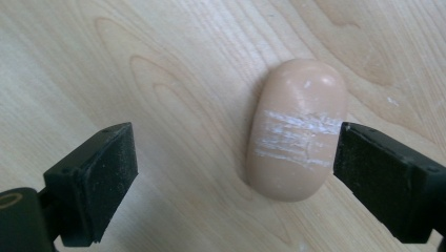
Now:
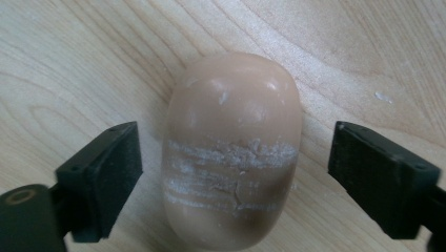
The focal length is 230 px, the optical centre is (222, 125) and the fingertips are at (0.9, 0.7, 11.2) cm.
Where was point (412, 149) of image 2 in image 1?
[411, 141]
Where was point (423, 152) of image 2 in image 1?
[417, 143]
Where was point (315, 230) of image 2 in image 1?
[342, 199]
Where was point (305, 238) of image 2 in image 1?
[335, 205]
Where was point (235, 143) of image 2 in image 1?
[311, 114]
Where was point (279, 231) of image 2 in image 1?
[316, 197]
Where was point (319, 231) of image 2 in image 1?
[345, 200]
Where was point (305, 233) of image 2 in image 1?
[335, 201]
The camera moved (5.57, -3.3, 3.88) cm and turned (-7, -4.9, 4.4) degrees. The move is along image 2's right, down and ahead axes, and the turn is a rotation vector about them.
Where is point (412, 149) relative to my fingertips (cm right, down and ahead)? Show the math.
Same point in image 1: (411, 141)
Lens distortion: small
With the camera's turn undone = (411, 141) rotated by (7, 4.9, -4.4) degrees = (447, 96)
Disparity in y = 96 - 149 = -53 px
Pixels from centre = 96 - 125 = -29 px
Depth = (focal length * move down - pixels from centre * move ahead) / disparity = (230 * (-3.3) - (-29) * 3.88) / (-53) = (-759 - (-112.52)) / (-53) = -646.48 / (-53) = 12.2 cm
Right of the camera = (x - centre x) * depth / focal length = (412 - 222) * 12.2 / 230 = 10.1 cm
Down from the camera = (y - centre y) * depth / focal length = (149 - 125) * 12.2 / 230 = 1.3 cm
From the fingertips = (right, down, depth) - fingertips = (10.1, 1.3, 12.2) - (0.9, 0.7, 11.2) = (9.2, 0.6, 1.0) cm
Would the fingertips close on that exact spot? no
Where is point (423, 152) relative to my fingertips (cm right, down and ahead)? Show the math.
Same point in image 1: (417, 143)
Lens distortion: small
With the camera's turn undone = (417, 143) rotated by (7, 4.9, -4.4) degrees = (454, 98)
Disparity in y = 98 - 152 = -54 px
Pixels from centre = 98 - 125 = -27 px
Depth = (focal length * move down - pixels from centre * move ahead) / disparity = (230 * (-3.3) - (-27) * 3.88) / (-54) = (-759 - (-104.76)) / (-54) = -654.24 / (-54) = 12.1 cm
Right of the camera = (x - centre x) * depth / focal length = (423 - 222) * 12.1 / 230 = 10.6 cm
Down from the camera = (y - centre y) * depth / focal length = (152 - 125) * 12.1 / 230 = 1.4 cm
From the fingertips = (right, down, depth) - fingertips = (10.6, 1.4, 12.1) - (0.9, 0.7, 11.2) = (9.7, 0.7, 0.9) cm
Would the fingertips close on that exact spot? no
